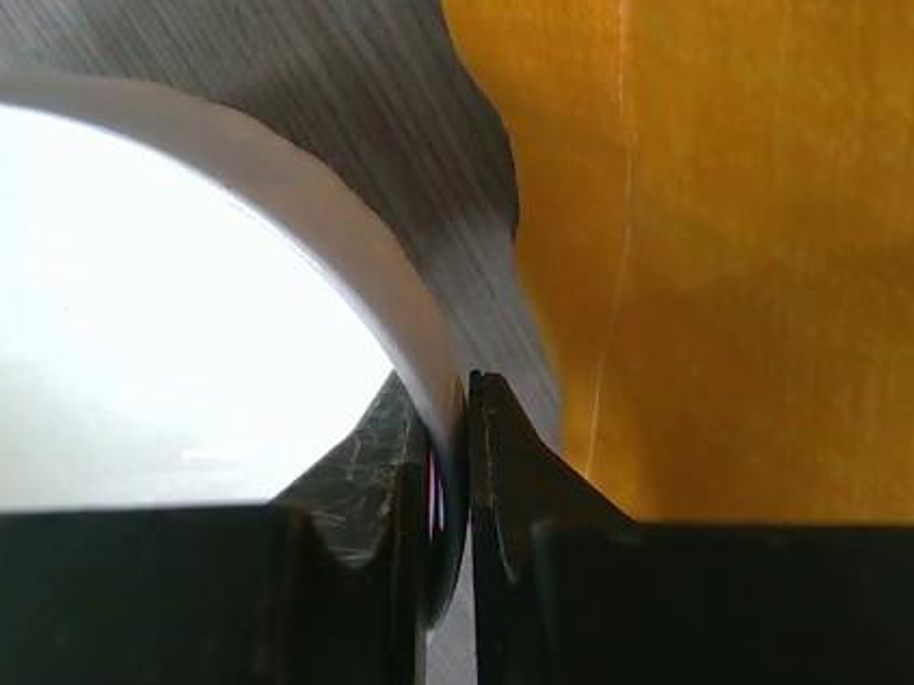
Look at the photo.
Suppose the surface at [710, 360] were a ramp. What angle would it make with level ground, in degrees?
74
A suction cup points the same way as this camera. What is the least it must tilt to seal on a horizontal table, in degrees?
30
